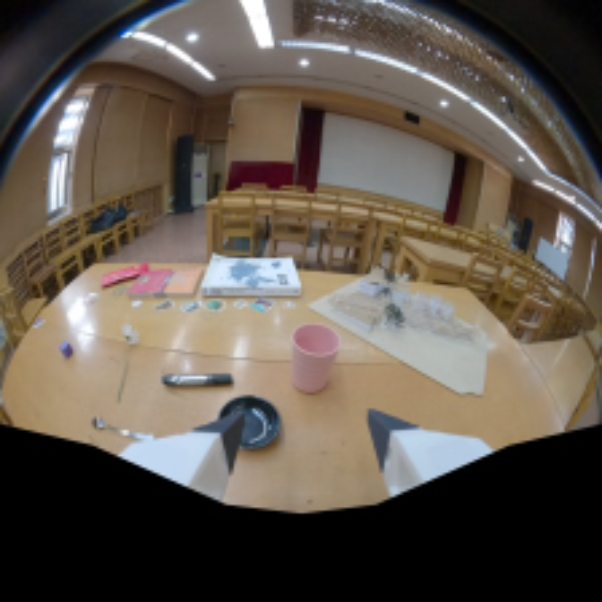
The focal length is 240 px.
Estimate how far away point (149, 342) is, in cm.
44.3
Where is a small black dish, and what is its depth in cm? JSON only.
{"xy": [262, 420], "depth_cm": 33.0}
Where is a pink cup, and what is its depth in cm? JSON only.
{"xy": [315, 345], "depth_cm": 42.2}
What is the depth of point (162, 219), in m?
4.695
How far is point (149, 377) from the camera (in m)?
0.366
